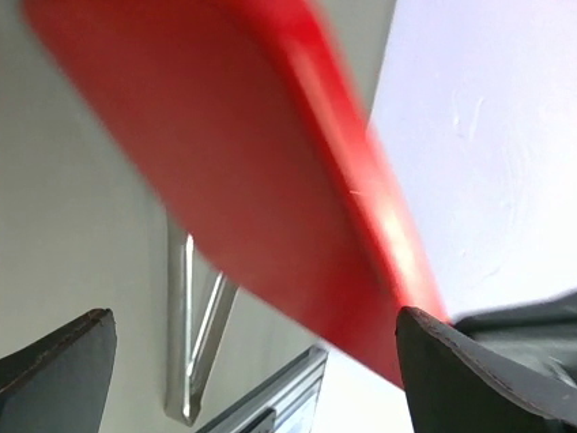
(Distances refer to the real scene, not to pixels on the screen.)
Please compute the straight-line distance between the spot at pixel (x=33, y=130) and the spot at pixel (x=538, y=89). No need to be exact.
It's about 0.66 meters.
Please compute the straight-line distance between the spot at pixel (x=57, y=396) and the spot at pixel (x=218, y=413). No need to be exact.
It's about 0.48 meters.
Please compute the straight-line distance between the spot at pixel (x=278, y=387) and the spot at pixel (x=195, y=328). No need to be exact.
It's about 0.28 meters.
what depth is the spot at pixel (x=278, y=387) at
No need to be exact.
Looks like 0.70 meters.
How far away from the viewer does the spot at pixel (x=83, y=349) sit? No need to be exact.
Looks like 0.12 meters.
